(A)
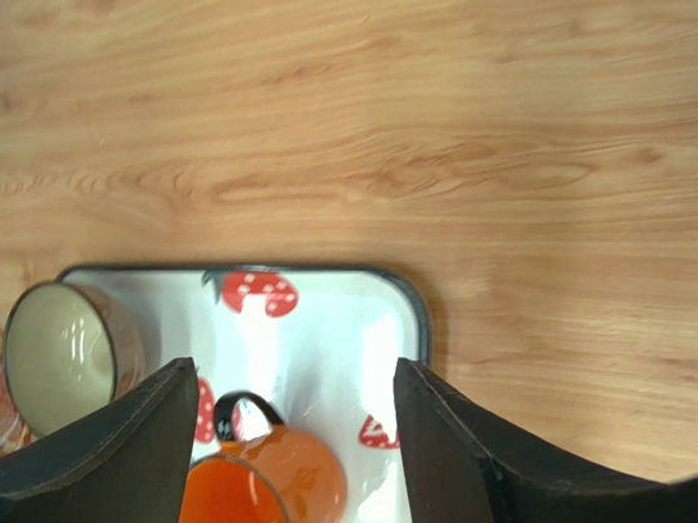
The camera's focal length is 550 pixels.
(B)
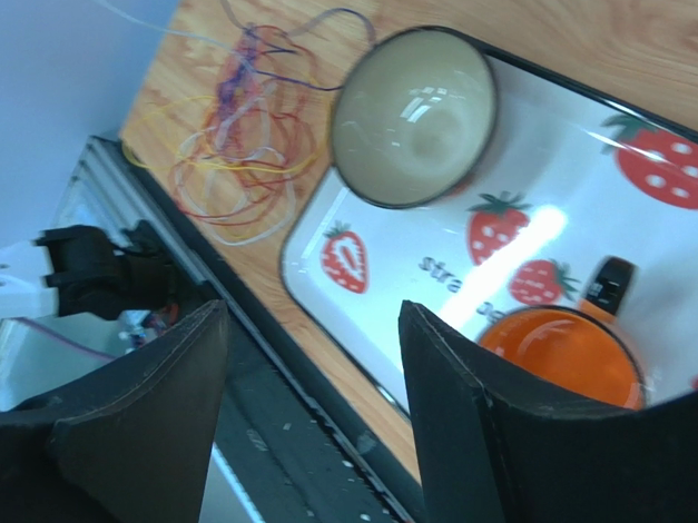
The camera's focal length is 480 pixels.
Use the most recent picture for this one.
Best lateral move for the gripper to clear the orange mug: left.
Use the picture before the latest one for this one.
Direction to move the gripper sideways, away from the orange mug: right.
